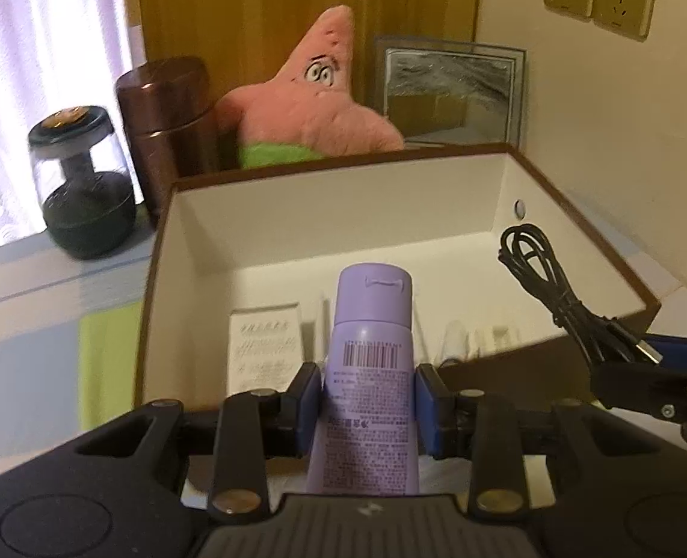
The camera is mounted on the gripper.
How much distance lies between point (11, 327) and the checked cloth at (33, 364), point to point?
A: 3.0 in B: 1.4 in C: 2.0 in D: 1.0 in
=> A
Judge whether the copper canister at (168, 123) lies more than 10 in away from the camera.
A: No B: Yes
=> B
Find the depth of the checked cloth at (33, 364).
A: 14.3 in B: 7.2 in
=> A
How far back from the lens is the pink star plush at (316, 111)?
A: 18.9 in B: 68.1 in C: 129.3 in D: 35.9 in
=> A
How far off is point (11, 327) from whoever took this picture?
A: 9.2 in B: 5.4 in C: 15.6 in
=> C
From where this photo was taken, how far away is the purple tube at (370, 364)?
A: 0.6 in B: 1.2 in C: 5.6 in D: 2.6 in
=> C
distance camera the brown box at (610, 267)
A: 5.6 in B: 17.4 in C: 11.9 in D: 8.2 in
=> C
